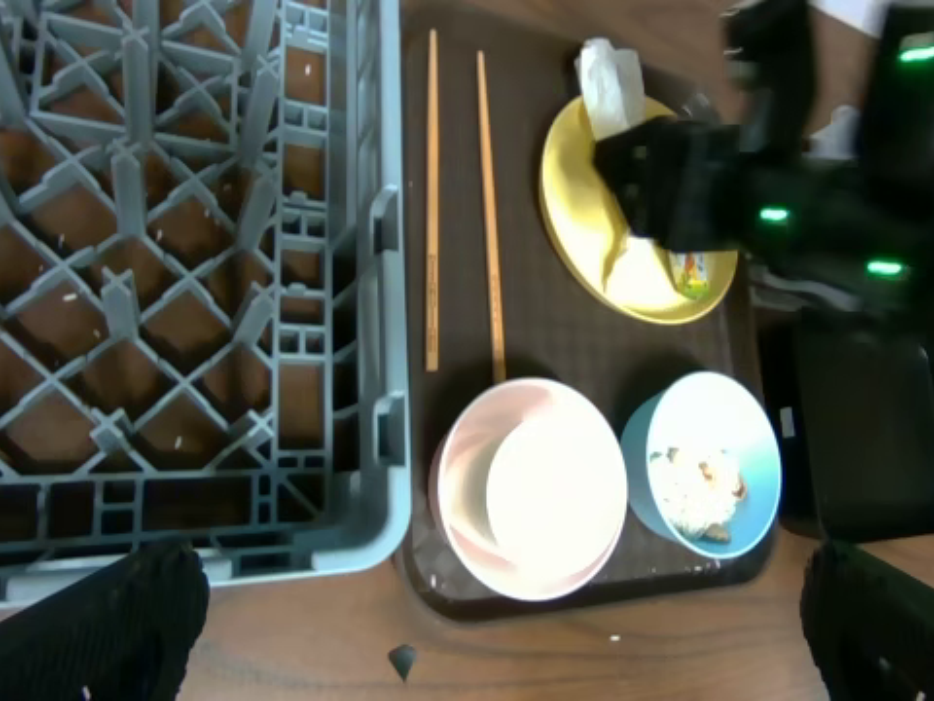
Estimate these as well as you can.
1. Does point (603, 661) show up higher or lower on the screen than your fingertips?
lower
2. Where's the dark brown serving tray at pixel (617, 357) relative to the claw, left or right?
right
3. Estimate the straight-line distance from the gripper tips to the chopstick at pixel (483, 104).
15.8 inches
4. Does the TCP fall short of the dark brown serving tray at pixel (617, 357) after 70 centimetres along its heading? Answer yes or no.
no
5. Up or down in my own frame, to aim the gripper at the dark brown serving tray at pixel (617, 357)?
down
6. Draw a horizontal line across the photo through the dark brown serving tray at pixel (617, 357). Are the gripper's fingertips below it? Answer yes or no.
yes
